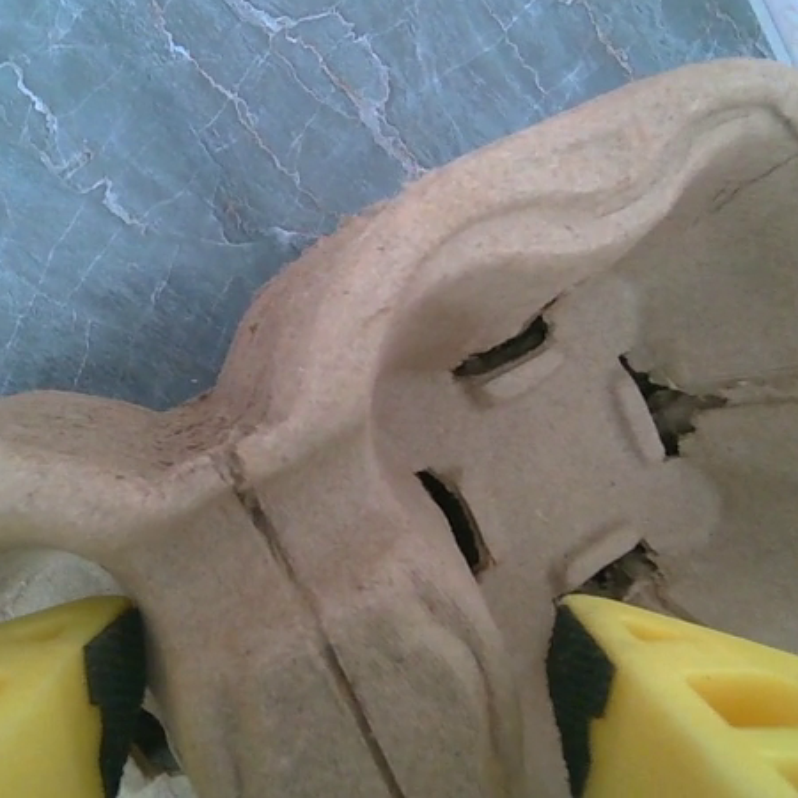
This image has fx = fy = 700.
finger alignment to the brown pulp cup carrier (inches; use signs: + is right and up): [+1.8, +0.9]
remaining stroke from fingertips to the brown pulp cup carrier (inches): 1.8
